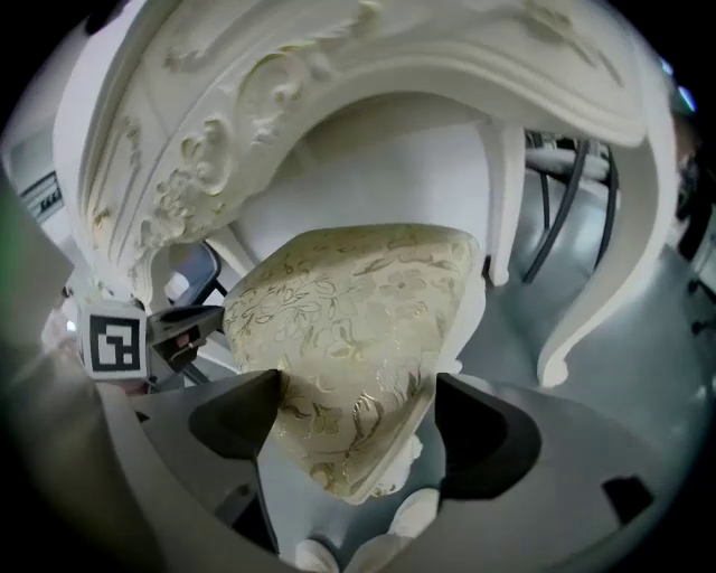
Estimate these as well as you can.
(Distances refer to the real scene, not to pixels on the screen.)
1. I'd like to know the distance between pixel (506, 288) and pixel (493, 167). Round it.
Roughly 0.49 m.
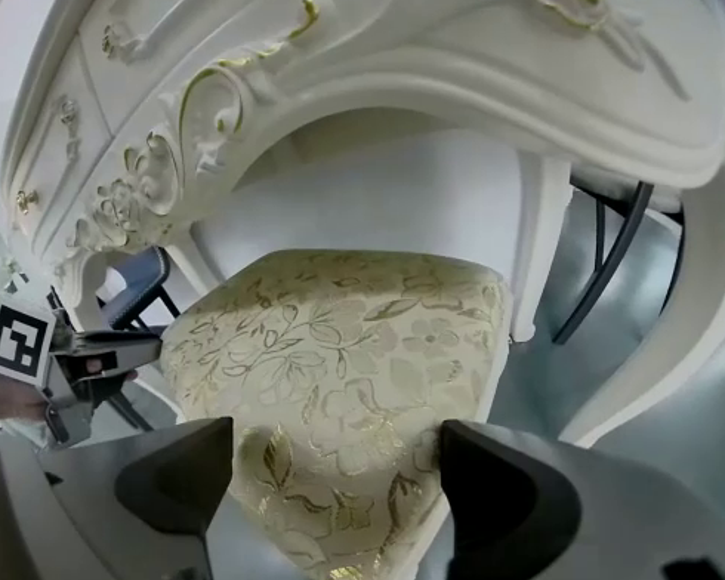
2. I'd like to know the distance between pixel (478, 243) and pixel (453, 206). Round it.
Roughly 0.12 m.
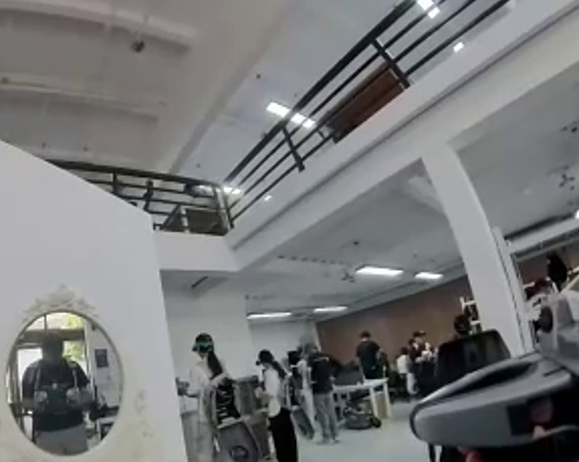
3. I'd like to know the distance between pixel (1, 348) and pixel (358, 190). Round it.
Roughly 2.44 m.
